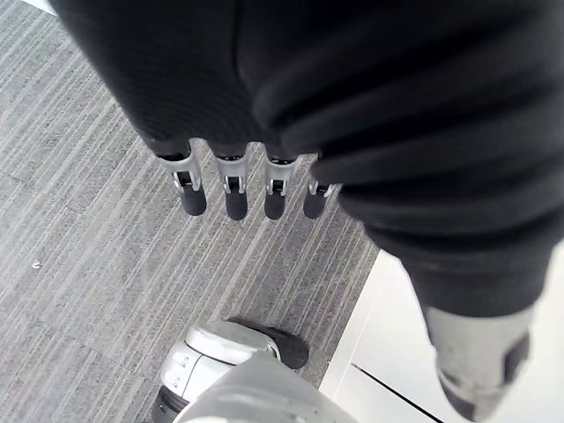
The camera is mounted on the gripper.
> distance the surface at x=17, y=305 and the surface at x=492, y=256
Approximately 78.4 centimeters.
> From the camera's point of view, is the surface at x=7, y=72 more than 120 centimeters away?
No.
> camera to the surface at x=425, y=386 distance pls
Approximately 30.1 centimeters.
